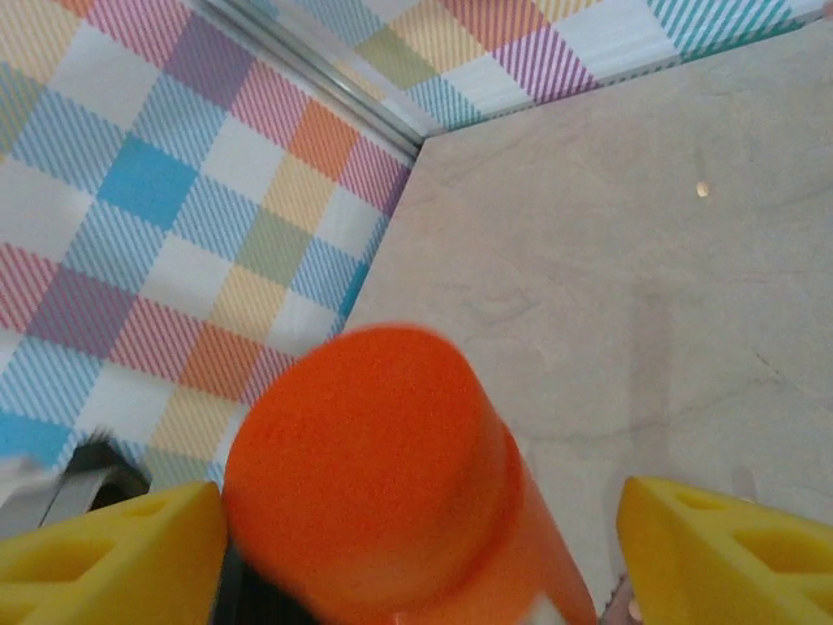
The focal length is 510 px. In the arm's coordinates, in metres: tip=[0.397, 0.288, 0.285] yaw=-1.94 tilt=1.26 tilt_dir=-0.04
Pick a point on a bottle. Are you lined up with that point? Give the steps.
Bottle: pixel (383, 498)
Going straight down, the gripper lands at: (418, 507)
Gap right in the image ≈ 0.009 m (measured in the arm's xy plane; from this camera angle, the point appears left of the landing spot)
Gap up in the image ≈ -0.004 m
Image right, in the arm's axes = (cos(yaw), sin(yaw)) = (cos(-1.94), sin(-1.94)) = (-0.361, -0.933)
Image up, in the arm's axes = (-sin(yaw), cos(yaw)) = (0.933, -0.361)
Move = gap right × image right + gap up × image up = 0.009 × (-0.361, -0.933) + (-0.004) × (0.933, -0.361) = (-0.007, -0.007) m
New position = tip + move = (0.397, 0.288) + (-0.007, -0.007) = (0.390, 0.281) m
Distance to move = √((-0.007)² + (-0.007)²) = 0.010 m
Lined up (within 0.02 m)? 0.010 < 0.02, so yes
